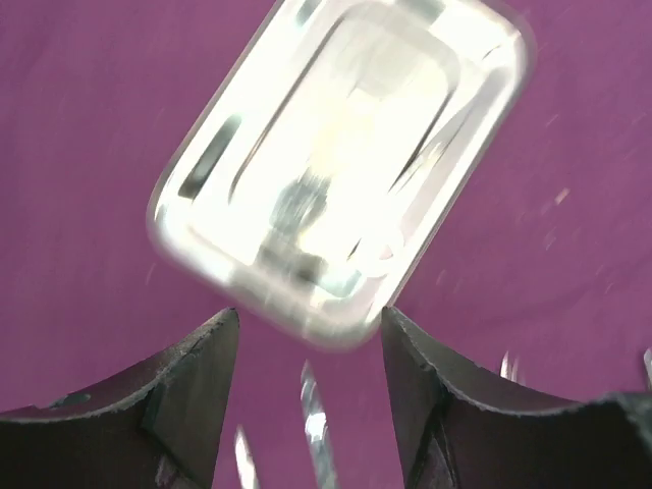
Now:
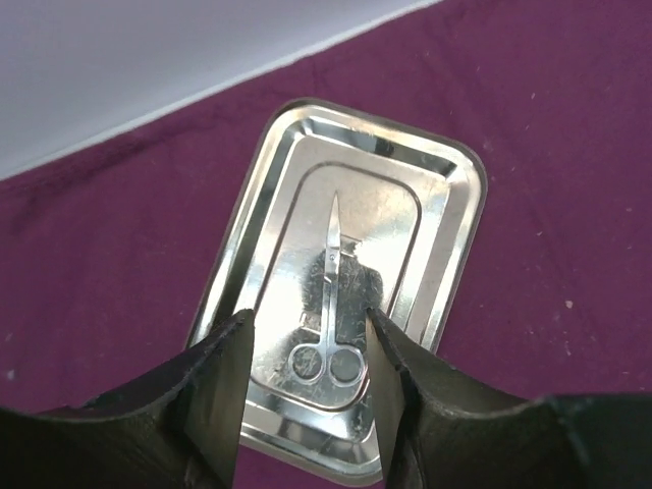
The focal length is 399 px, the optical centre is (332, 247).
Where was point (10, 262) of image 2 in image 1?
out of view
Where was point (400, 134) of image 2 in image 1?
[445, 6]
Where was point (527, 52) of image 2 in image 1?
out of view
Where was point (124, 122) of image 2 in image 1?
out of view
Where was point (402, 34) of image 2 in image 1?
out of view
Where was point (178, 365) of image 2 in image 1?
on the gripper
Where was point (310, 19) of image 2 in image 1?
out of view
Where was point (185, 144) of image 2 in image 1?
out of view
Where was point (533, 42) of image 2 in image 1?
out of view
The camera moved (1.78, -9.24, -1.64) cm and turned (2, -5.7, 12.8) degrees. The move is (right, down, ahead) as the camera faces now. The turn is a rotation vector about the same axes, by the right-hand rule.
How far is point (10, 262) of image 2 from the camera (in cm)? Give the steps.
Match in image 1: out of view, so can't triangulate
Depth ≈ 30.5 cm
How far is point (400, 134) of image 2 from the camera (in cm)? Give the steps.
Match in image 1: (445, 6)
Lens distortion: small
With the camera's turn undone = (445, 6) rotated by (-2, 5.7, -12.8) degrees = (430, -5)
Disparity in y = -5 - 134 = -139 px
Pixels from centre = -5 - 247 = -252 px
Depth = (focal length · move down - pixels from centre · move ahead) / disparity = (399 · (-9.24) - (-252) · (-1.64)) / (-139) = (-3686.76 - 413.28) / (-139) = -4100.04 / (-139) = 29.5 cm
